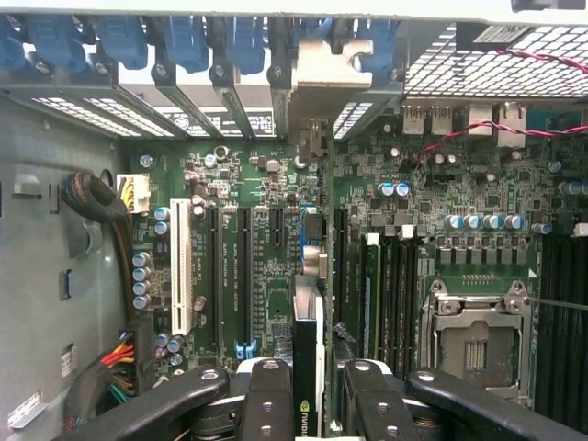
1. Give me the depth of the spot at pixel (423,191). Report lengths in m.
It's roughly 0.239m from the lens.
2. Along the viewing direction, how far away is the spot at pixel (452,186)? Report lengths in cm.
23.9cm or so.
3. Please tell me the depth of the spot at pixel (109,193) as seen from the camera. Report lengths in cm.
I'd estimate 20.1cm.
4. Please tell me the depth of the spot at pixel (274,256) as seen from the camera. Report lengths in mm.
Looks like 240mm.
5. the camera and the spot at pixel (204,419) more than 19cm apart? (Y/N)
N.
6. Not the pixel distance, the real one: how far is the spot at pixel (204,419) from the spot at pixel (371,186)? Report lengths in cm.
Roughly 18.2cm in a straight line.
